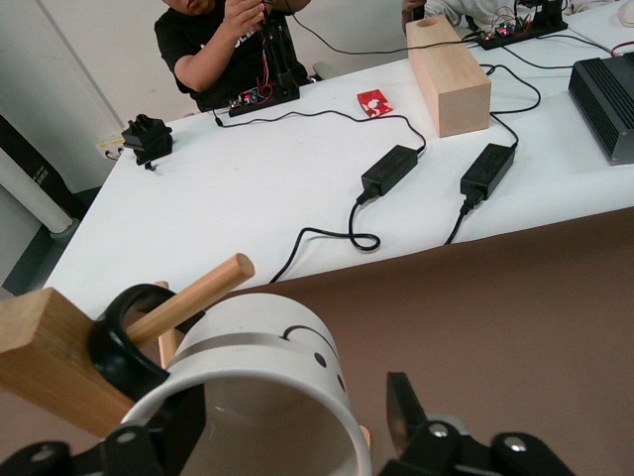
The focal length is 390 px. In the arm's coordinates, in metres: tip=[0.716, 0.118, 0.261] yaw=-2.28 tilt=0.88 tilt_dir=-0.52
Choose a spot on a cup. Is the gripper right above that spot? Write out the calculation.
Cup: pixel (263, 356)
Where the gripper would land: (296, 387)
Offset right in the image ≈ -0.006 m
Offset up in the image ≈ 0.002 m
Image right, in the arm's axes = (cos(yaw), sin(yaw)) = (cos(-2.28), sin(-2.28)) = (-0.651, -0.759)
Image up, in the arm's axes = (-sin(yaw), cos(yaw)) = (0.759, -0.651)
Move = offset right × image right + offset up × image up = -0.006 × (-0.651, -0.759) + 0.002 × (0.759, -0.651) = (0.005, 0.003) m
New position = tip + move = (0.716, 0.118) + (0.005, 0.003) = (0.721, 0.121) m
Length of the move = √(0.005² + 0.003²) = 0.006 m
Lined up (within 0.02 m)? 0.006 < 0.02, so yes
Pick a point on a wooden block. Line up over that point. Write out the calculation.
Wooden block: pixel (47, 369)
Where the gripper would land: (296, 387)
Offset right in the image ≈ -0.074 m
Offset up in the image ≈ -0.009 m, ignoring height (the point only appears above the landing spot because of the viewpoint)
Image right, in the arm's axes = (cos(yaw), sin(yaw)) = (cos(-2.28), sin(-2.28)) = (-0.651, -0.759)
Image up, in the arm's axes = (-sin(yaw), cos(yaw)) = (0.759, -0.651)
Move = offset right × image right + offset up × image up = -0.074 × (-0.651, -0.759) + (-0.009) × (0.759, -0.651) = (0.041, 0.062) m
New position = tip + move = (0.716, 0.118) + (0.041, 0.062) = (0.757, 0.180) m
Length of the move = √(0.041² + 0.062²) = 0.074 m
Lined up before moving (within 0.02 m)? 0.074 ≥ 0.02, so no
